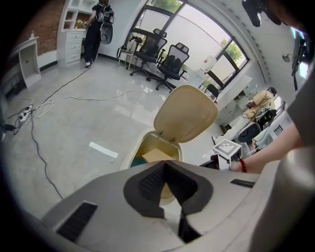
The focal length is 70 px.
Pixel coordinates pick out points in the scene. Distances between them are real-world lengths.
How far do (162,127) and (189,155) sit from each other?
780 mm

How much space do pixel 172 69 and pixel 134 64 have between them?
100.9 cm

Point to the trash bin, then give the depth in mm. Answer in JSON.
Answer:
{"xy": [132, 153], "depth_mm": 225}

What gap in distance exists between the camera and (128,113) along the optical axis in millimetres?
779

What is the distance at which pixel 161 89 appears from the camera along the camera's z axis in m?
1.56

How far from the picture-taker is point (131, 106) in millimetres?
856

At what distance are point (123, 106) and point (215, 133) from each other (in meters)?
2.10

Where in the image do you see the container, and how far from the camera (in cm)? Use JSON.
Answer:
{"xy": [186, 114], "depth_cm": 25.2}

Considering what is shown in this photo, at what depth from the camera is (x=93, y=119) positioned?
0.54 metres

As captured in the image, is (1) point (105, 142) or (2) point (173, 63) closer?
(1) point (105, 142)

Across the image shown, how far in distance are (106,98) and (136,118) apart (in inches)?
17.61

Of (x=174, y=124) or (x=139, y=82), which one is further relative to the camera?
(x=139, y=82)

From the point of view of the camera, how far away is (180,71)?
6.115 ft

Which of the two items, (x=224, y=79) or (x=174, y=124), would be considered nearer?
(x=174, y=124)

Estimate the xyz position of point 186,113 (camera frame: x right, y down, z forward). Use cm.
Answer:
(8.4, -3.4, 25.1)

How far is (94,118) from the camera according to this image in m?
0.54

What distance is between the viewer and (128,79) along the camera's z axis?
118.8 cm

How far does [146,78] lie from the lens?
1.49 meters

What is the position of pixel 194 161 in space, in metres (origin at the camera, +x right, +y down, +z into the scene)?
(0.412, 0.486, 0.860)
